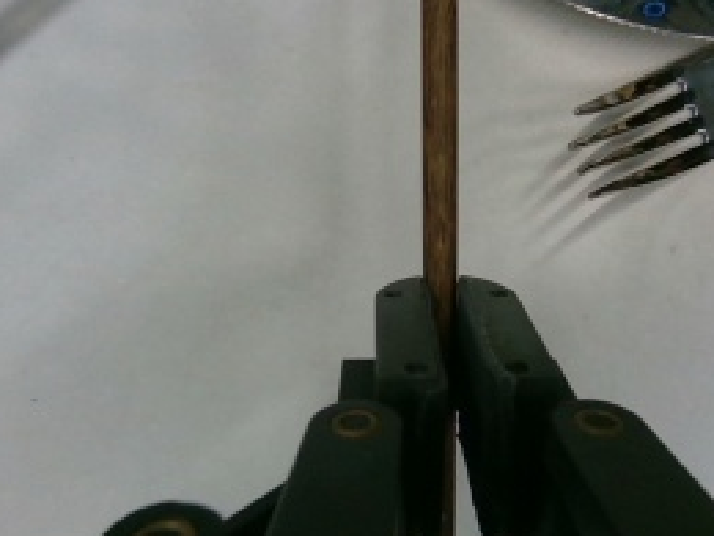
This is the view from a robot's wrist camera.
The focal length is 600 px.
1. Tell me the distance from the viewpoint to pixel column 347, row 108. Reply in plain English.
Somewhere near 141 mm.
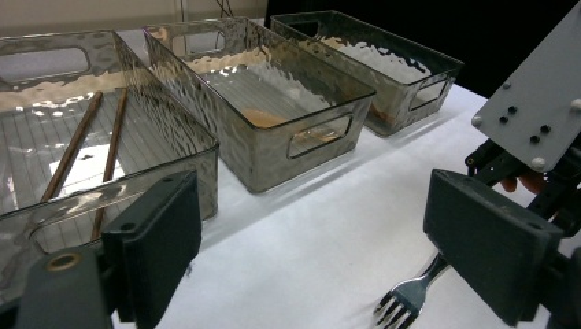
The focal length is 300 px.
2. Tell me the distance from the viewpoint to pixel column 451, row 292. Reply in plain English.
Somewhere near 232 mm.
